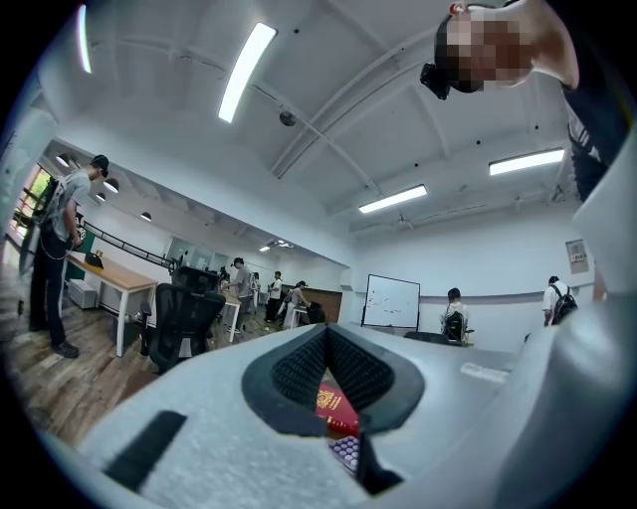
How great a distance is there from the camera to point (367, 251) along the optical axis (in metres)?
4.077

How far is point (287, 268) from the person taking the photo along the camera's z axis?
214.52 inches

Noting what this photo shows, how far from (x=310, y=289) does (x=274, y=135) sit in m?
4.793

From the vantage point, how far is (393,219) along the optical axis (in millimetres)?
3353

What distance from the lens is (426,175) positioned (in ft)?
6.737

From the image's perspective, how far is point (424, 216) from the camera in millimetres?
2811

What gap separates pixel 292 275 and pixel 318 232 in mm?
2513

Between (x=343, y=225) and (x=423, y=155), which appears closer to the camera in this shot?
(x=423, y=155)

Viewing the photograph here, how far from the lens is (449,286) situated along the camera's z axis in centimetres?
233.5

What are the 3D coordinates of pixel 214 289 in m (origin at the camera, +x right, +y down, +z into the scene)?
(-0.806, 0.283, 0.967)

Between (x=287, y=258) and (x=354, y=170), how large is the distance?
3.940 meters

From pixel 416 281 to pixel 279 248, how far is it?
4.535m

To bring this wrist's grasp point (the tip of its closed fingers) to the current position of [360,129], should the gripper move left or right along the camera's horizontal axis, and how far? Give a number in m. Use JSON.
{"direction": "right", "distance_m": 0.565}

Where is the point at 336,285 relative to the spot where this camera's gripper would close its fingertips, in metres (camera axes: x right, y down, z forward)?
(0.456, 1.005, 4.512)

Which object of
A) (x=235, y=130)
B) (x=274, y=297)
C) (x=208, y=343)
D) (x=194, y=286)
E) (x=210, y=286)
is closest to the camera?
(x=194, y=286)

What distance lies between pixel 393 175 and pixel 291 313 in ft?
13.150

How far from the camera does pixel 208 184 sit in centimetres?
212.4

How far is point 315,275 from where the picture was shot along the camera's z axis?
5490 mm

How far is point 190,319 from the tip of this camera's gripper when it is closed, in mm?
1213

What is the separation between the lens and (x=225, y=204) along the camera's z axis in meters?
2.312

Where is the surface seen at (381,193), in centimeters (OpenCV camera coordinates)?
(105.2, -104.3, 245.1)

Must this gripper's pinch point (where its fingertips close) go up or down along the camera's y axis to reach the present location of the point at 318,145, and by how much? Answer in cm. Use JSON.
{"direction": "up", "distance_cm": 178.7}

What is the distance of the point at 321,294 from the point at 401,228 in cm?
320.6

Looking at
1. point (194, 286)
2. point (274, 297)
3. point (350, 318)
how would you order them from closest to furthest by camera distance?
point (194, 286)
point (350, 318)
point (274, 297)

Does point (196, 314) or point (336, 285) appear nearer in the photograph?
point (196, 314)

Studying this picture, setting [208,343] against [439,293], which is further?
[439,293]

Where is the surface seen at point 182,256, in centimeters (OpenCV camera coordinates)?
(-463.4, 16.0, 393.1)
